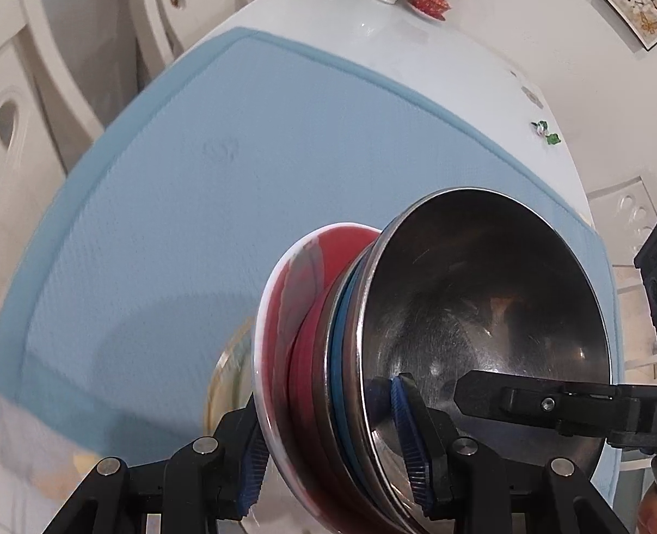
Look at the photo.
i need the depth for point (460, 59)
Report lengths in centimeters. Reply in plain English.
It's 58.3 centimeters away.
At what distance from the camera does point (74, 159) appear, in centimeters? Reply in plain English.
Approximately 32.4 centimeters.
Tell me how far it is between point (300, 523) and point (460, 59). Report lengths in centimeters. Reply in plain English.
Estimated: 79.8 centimeters.
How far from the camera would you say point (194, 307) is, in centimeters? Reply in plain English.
About 22.0 centimeters from the camera.
